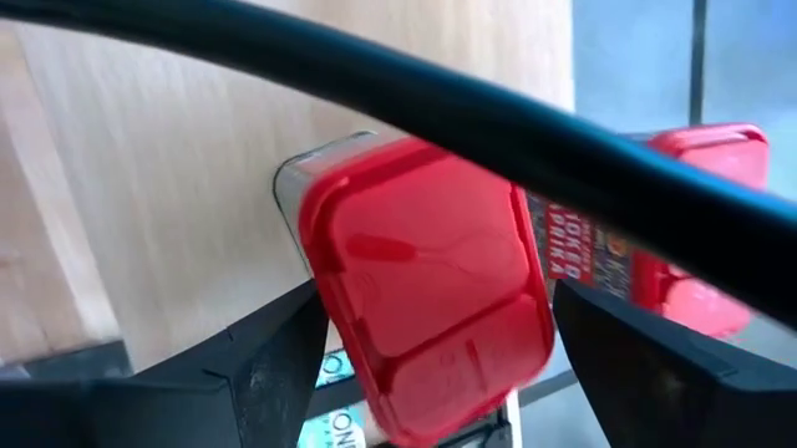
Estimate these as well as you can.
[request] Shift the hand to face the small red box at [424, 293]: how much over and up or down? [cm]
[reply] left 1 cm, up 1 cm
